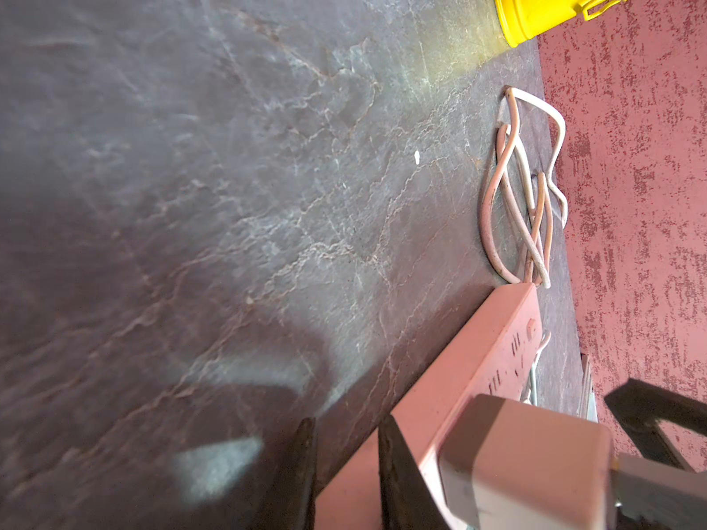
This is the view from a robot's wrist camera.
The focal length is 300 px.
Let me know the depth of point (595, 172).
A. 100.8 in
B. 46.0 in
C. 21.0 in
C.

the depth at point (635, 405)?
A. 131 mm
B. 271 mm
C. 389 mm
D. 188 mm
A.

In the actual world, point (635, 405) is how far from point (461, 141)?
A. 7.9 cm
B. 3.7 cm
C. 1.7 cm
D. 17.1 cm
D.

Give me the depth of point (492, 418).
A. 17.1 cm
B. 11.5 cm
B.

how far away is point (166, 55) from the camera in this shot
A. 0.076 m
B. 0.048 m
A.

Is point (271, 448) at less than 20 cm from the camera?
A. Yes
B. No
A.

